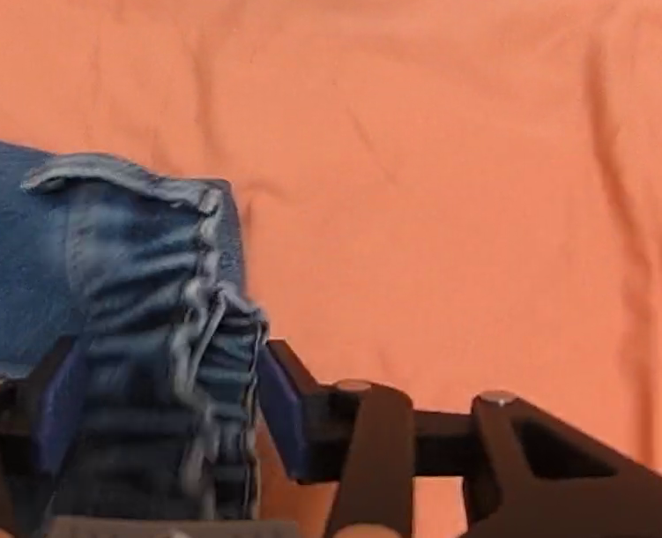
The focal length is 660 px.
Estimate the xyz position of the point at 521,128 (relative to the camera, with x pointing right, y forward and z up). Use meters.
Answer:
(0.101, 0.326, 0.070)

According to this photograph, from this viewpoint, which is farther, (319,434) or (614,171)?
(614,171)

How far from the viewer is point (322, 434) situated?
0.315ft

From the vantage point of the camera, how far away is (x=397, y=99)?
12.72 inches

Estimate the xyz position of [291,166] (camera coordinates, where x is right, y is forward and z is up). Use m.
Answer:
(-0.018, 0.298, 0.047)

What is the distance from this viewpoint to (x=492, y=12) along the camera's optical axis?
14.91 inches

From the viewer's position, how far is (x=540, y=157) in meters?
0.319

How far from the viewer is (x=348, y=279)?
275 mm

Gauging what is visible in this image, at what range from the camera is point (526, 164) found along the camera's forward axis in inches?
12.42

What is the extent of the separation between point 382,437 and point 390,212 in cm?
21.4

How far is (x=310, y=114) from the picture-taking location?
312mm

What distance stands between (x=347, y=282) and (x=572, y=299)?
105mm

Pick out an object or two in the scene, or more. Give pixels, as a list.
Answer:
- waistband [185, 309]

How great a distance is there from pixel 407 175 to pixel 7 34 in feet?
0.818

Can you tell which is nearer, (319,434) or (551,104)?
(319,434)

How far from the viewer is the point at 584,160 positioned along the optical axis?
324mm

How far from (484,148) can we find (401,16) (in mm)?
108

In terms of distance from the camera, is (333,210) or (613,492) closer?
(613,492)
